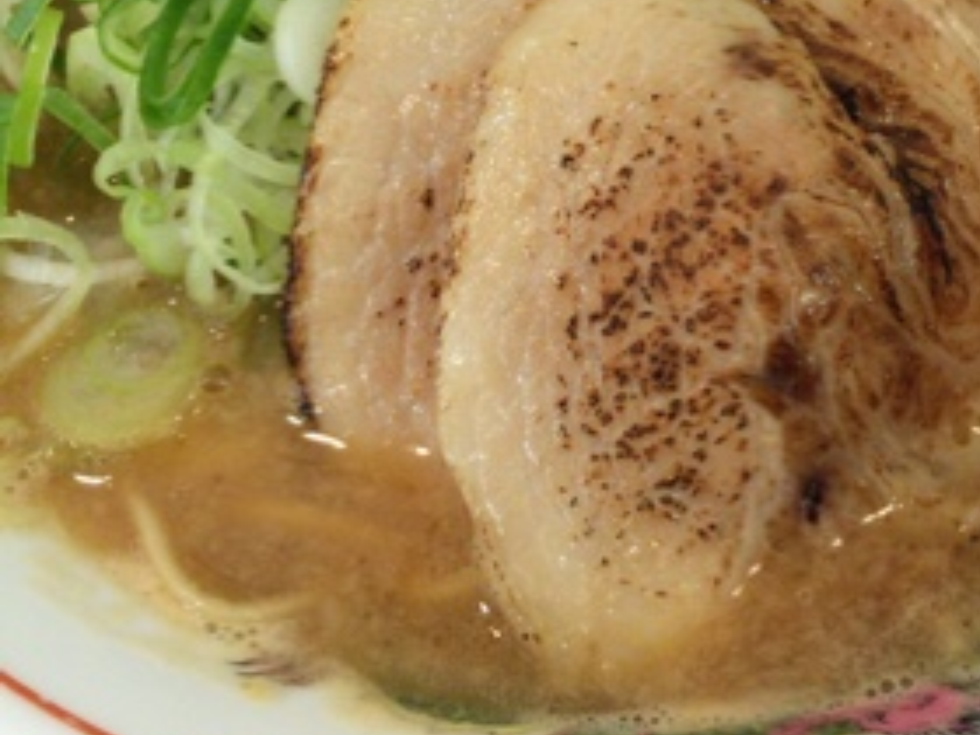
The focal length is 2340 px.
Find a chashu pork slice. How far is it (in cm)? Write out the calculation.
Location: (733, 306)
Edges: (509, 614), (950, 26)
Size in the image = sqrt((950 - 509)^2 + (614 - 26)^2) = 735 px
Real size ≈ 9.0 cm
Distance = focal length * real size / size in the image = 2340 * 9.0 / 735 = 28.7 cm
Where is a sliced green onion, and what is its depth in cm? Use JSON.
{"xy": [225, 5], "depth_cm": 30.0}
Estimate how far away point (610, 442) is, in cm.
28.1
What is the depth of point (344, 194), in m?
0.30
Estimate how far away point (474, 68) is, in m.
0.30
